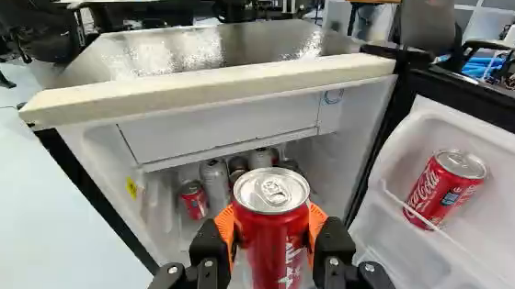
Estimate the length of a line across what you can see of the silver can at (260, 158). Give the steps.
True size ≈ 6.0 cm
Opposite edges: (248, 158), (272, 158)
Size in the image = 272 - 248 = 24 px
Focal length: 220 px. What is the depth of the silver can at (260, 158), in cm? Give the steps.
Distance from the camera = focal length × true size / size in the image = 220 × 6.0 / 24 = 55.0 cm
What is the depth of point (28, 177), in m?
1.29
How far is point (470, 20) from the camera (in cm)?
240.4
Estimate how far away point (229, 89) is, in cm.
24.5
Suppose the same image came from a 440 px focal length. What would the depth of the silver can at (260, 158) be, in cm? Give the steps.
Distance from the camera = focal length × true size / size in the image = 440 × 6.0 / 24 = 110.0 cm
